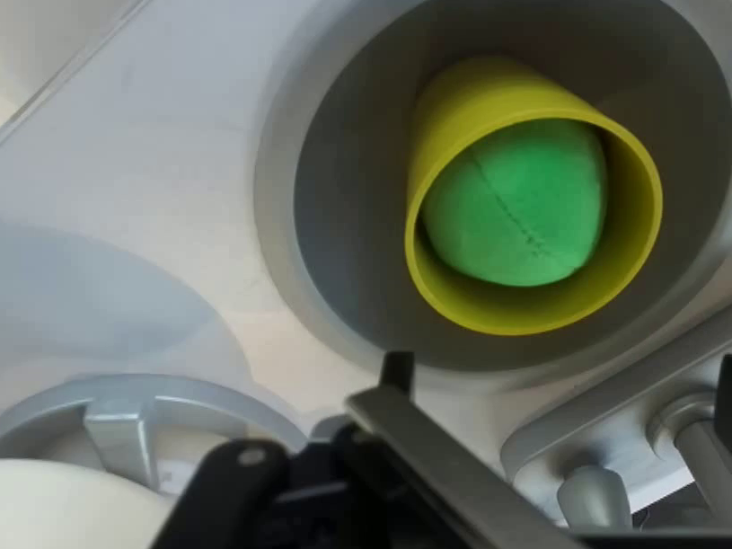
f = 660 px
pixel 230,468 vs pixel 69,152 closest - pixel 230,468
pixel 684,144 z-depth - 19.7 cm
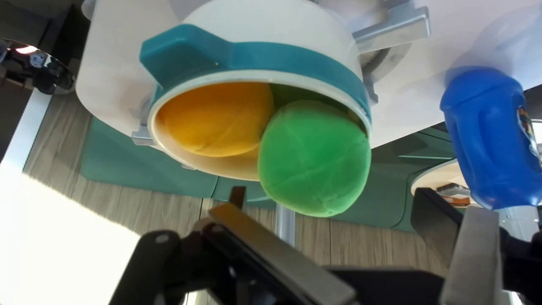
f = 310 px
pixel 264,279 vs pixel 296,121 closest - pixel 264,279
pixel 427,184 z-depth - 186.5 cm
